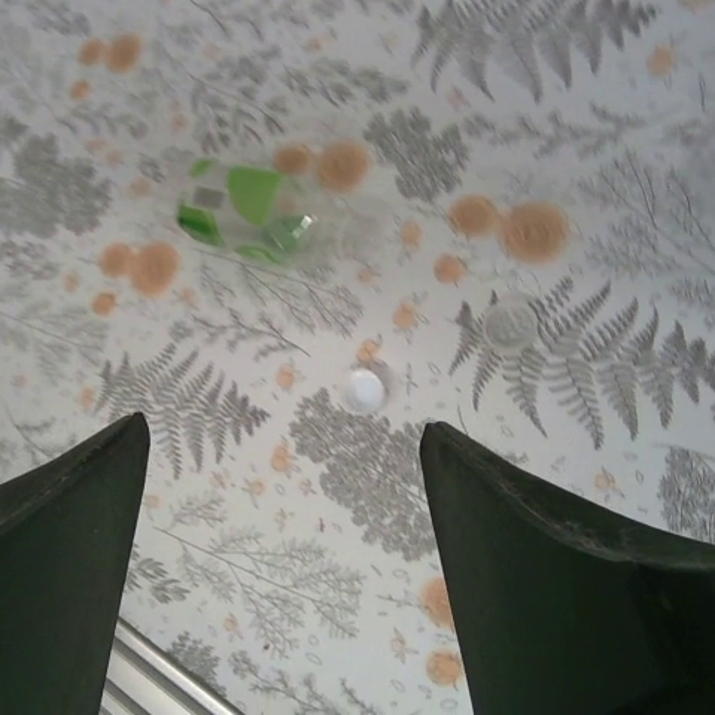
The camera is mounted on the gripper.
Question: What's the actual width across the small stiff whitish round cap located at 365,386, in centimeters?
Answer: 2.5 cm wide.

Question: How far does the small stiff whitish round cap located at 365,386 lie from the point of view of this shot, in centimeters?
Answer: Close to 40.1 cm.

